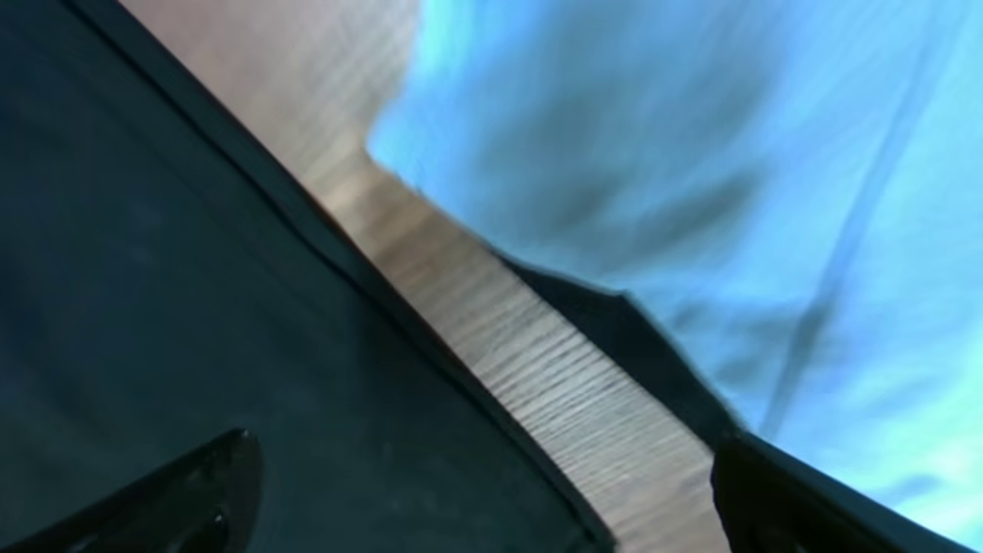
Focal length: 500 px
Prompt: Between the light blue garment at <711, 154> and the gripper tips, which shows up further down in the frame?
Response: The gripper tips

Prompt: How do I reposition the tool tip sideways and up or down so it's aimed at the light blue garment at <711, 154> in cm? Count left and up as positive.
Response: (-5.6, 4.7)

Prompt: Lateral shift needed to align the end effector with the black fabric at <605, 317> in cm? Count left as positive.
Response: -3.7

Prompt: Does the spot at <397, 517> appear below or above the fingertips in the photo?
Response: Below

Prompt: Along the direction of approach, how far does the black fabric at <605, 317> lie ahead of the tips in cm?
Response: 6.6

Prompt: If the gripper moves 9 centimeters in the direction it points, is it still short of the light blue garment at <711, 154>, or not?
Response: No

